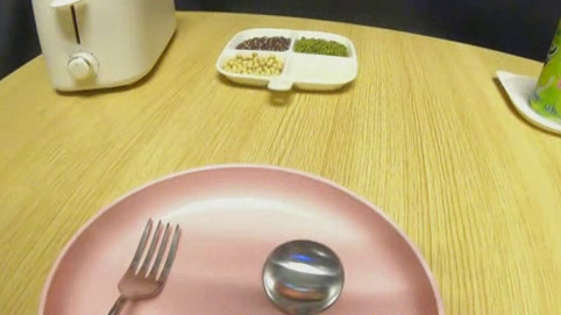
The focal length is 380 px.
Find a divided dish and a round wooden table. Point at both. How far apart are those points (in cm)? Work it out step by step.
Divided dish: pixel (289, 59), depth: about 41.1 cm
Round wooden table: pixel (484, 205), depth: about 27.0 cm
Gap in the image plane: about 23.4 cm
Depth gap = 41.1 - 27.0 = 14.1 cm
Distance = sqrt(gap in the image plane^2 + depth gap^2) = sqrt(23.4^2 + 14.1^2) = 27.3 cm
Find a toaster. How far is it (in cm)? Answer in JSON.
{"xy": [103, 19], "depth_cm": 29.6}
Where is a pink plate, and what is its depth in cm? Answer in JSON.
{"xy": [240, 228], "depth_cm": 23.0}
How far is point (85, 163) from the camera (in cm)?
27.6
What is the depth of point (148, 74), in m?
0.403
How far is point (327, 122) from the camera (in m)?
0.345
